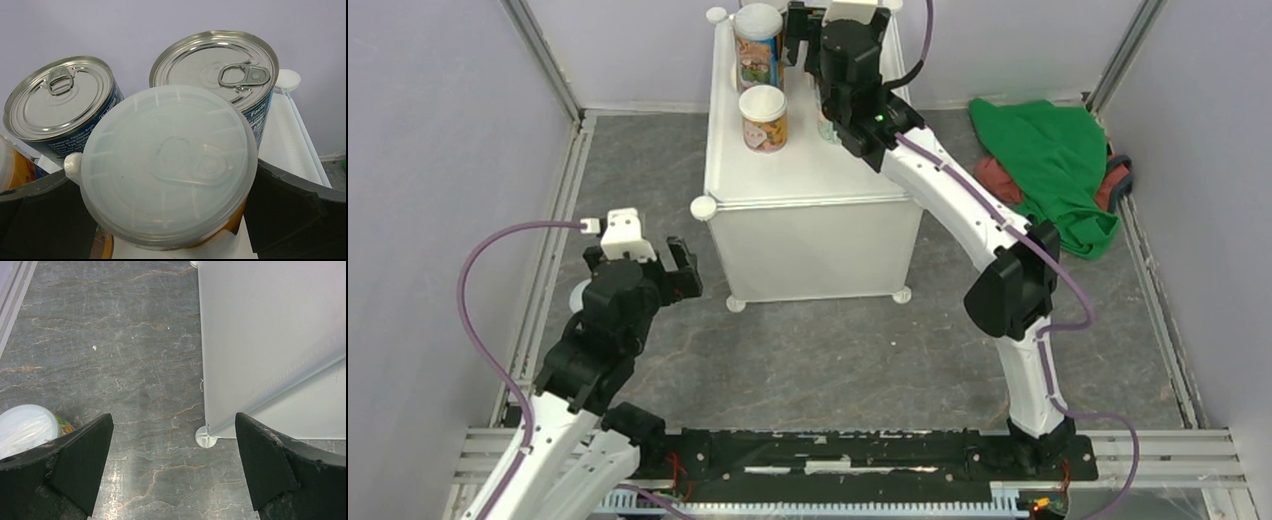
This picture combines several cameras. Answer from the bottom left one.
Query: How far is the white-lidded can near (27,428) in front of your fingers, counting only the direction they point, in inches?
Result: 1.6 inches
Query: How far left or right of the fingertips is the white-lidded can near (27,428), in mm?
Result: Left: 170 millimetres
